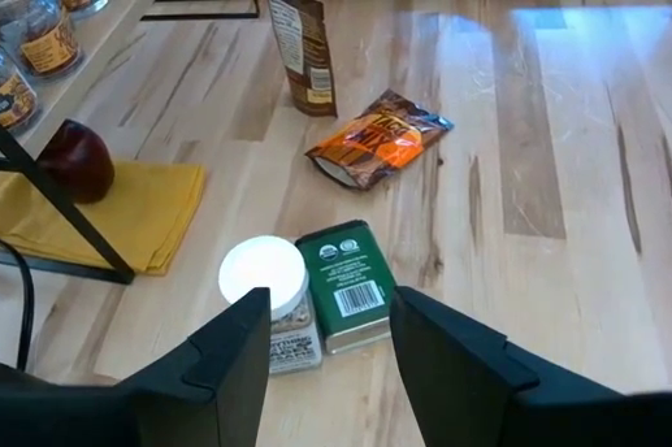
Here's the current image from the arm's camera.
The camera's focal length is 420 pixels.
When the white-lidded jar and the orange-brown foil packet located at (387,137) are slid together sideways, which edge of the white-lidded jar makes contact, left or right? right
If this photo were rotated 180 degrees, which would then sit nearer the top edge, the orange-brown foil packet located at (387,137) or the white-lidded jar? the white-lidded jar
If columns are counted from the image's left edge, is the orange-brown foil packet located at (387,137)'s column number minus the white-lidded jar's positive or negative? positive
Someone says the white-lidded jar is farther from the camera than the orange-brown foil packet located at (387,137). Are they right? no
